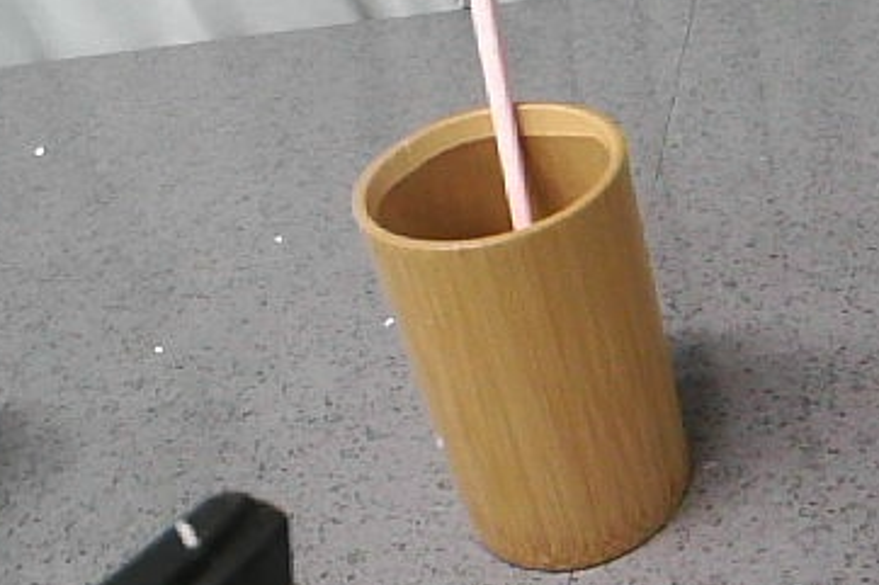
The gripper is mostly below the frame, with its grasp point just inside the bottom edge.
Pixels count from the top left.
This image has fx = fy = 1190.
how far ahead along the gripper direction is the cup at x=530, y=326
Measure in inches.
Answer:
8.0 inches
is the cup at x=530, y=326 more right than the gripper fingers
Yes or no?
Answer:
no
